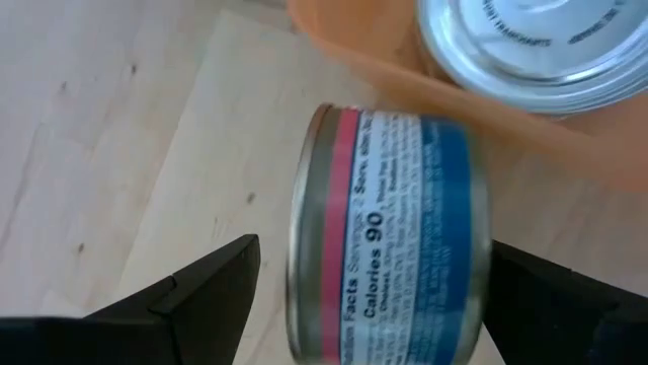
Which is the more faraway one, the surface at (269,127) or the surface at (437,154)?
surface at (269,127)

What's the camera depth reading for the surface at (279,303) in centimetres? Just the number.
16.5

If you stretched a string from the short round tin can located at (390,233) straight to the surface at (279,303), how long would it be in centimetres? Just the number.
11.4

Depth to the short round tin can located at (390,233), please. Measure in centimetres. Just the number.
6.9

Hey, which is nearer the camera, the surface at (336,173) or the surface at (78,197)?
surface at (336,173)

The surface at (3,196) is how far from the camera in centimetres? Just the number.
20.6

How far back from the lens is the surface at (260,322) in centimetres? Just the number.
16.8

